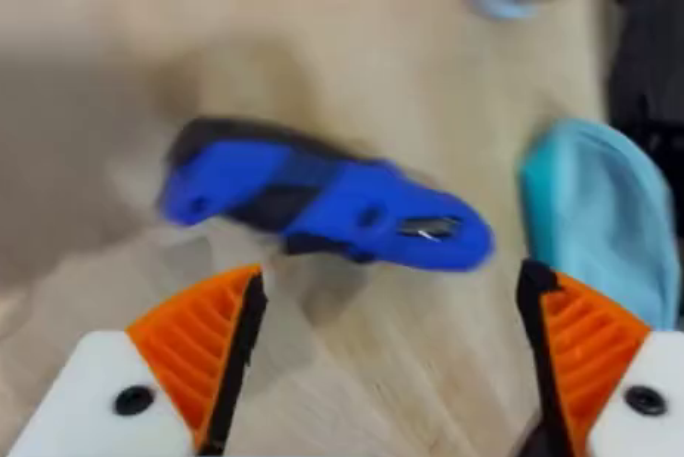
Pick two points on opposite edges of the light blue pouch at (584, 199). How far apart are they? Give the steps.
Actual size ≈ 12.8 cm
Edge pixels: (525, 164), (677, 254)
Apparent size = √((677 − 525)² + (254 − 164)²) = 177 px
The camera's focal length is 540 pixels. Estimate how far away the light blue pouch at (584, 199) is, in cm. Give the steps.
Depth = focal length × actual size ÷ apparent size = 540 × 12.8 ÷ 177 = 39.1 cm
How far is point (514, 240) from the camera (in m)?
0.420
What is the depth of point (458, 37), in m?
0.318
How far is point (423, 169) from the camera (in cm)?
33.0
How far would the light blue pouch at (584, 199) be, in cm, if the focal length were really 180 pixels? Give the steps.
Depth = focal length × actual size ÷ apparent size = 180 × 12.8 ÷ 177 = 13.0 cm
